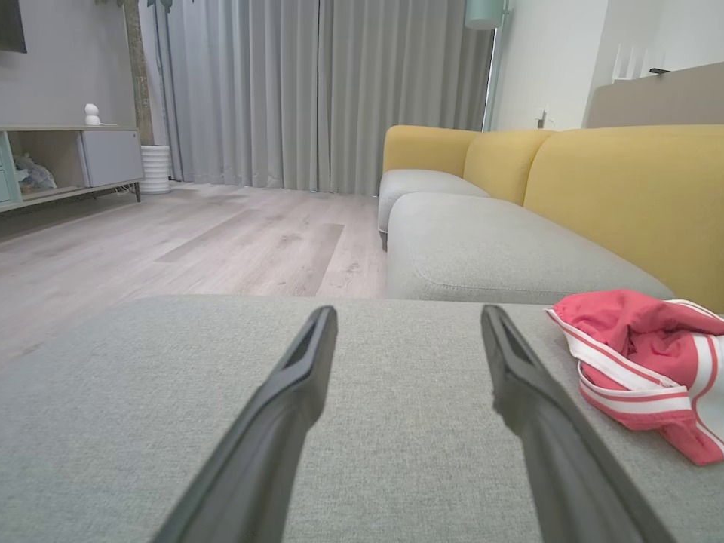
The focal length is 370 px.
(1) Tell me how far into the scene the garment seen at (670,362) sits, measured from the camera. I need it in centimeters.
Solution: 24.0 cm
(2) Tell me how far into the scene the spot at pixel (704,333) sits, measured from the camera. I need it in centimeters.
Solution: 25.8 cm
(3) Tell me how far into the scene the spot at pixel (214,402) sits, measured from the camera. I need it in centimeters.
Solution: 28.0 cm
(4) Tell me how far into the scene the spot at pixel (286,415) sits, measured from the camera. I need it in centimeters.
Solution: 7.2 cm
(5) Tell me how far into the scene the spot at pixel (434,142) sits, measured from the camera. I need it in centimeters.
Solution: 270.9 cm
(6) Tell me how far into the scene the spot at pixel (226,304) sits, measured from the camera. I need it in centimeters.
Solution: 45.8 cm
